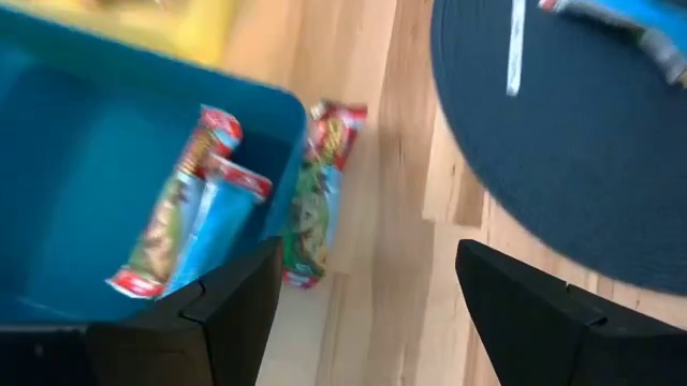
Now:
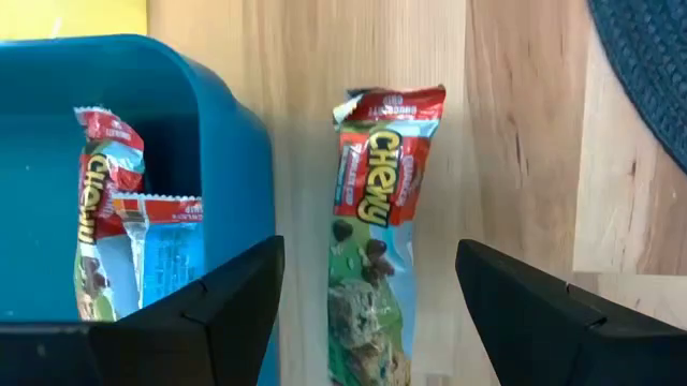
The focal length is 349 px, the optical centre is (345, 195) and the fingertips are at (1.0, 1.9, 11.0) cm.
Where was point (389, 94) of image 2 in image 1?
[342, 107]
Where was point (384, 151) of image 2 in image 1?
[335, 131]
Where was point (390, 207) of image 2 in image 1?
[333, 157]
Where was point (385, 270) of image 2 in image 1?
[325, 189]
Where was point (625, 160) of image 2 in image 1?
[450, 164]
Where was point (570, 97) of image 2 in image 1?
[426, 129]
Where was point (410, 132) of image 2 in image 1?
[347, 121]
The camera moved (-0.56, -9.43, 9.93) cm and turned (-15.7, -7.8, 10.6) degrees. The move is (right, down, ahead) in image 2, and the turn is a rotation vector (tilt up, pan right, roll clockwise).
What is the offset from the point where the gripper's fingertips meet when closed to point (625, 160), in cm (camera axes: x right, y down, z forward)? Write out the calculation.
In image 1: (450, 164)
Lens distortion: small
Corrected for the turn = (450, 164) rotated by (15.7, 7.8, -10.6) degrees = (497, 32)
Disparity in x = 497 − 625 = -128 px
Pixels from centre = 497 − 345 = 152 px
Depth = (focal length × move right − pixels from centre × move ahead) / disparity = (349 × (-0.56) − 152 × 9.93) / (-128) = (-195.44 − 1509.36) / (-128) = -1704.8 / (-128) = 13.3 cm
Right of the camera = (x − centre x) × depth / focal length = (625 − 345) × 13.3 / 349 = 10.7 cm
Down from the camera = (y − centre y) × depth / focal length = (160 − 195) × 13.3 / 349 = -1.3 cm
From the fingertips = (right, down, depth) − fingertips = (10.7, -1.3, 13.3) − (1.0, 1.9, 11.0) = (9.7, -3.2, 2.3) cm
Between the fingers? no
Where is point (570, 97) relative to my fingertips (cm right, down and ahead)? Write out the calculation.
In image 1: (426, 129)
Lens distortion: small
Corrected for the turn = (426, 129) rotated by (15.7, 7.8, -10.6) degrees = (464, -5)
Disparity in x = 464 − 570 = -106 px
Pixels from centre = 464 − 345 = 119 px
Depth = (focal length × move right − pixels from centre × move ahead) / disparity = (349 × (-0.56) − 119 × 9.93) / (-106) = (-195.44 − 1181.67) / (-106) = -1377.11 / (-106) = 13.0 cm
Right of the camera = (x − centre x) × depth / focal length = (570 − 345) × 13.0 / 349 = 8.4 cm
Down from the camera = (y − centre y) × depth / focal length = (97 − 195) × 13.0 / 349 = -3.7 cm
From the fingertips = (right, down, depth) − fingertips = (8.4, -3.7, 13.0) − (1.0, 1.9, 11.0) = (7.4, -5.6, 2.0) cm
Between the fingers? no
